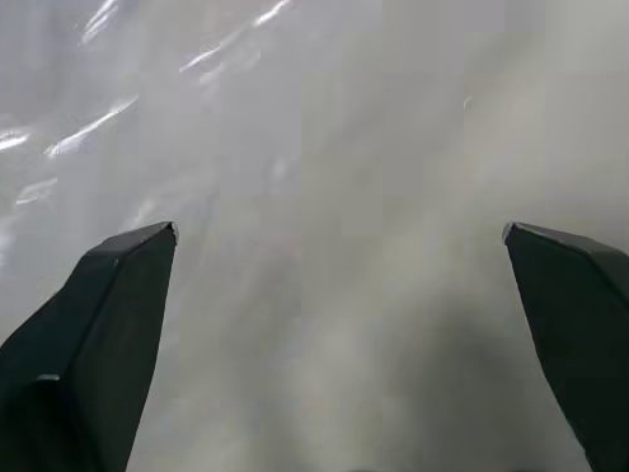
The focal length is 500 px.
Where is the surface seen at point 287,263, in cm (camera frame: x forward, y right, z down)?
(15.4, -0.8, 0.8)

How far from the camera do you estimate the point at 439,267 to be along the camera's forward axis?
0.131m

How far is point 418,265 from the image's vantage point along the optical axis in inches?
5.30

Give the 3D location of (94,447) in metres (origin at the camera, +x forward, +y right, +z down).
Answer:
(0.064, -0.028, 0.027)

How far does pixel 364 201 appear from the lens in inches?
6.07

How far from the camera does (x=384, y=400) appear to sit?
12.2 cm

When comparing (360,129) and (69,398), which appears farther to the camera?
(360,129)

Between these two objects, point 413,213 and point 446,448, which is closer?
point 446,448

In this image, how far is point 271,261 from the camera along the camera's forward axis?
0.156 metres

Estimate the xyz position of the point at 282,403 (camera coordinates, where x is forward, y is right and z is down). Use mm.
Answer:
(133, -9, 44)

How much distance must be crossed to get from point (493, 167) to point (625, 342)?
0.257 feet

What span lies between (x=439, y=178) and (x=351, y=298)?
4.3 cm

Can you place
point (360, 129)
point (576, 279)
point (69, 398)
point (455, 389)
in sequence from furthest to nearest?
point (360, 129) → point (455, 389) → point (576, 279) → point (69, 398)

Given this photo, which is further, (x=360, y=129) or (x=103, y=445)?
(x=360, y=129)

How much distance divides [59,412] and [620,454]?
0.244ft

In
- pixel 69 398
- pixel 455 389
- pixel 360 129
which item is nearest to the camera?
pixel 69 398

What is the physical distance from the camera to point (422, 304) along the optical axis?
0.128 meters

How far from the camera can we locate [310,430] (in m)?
0.127

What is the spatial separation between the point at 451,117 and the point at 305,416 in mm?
97

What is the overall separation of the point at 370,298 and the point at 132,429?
0.075m

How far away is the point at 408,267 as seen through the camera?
5.35 inches

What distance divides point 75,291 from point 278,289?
8.6 cm

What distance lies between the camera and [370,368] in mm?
127
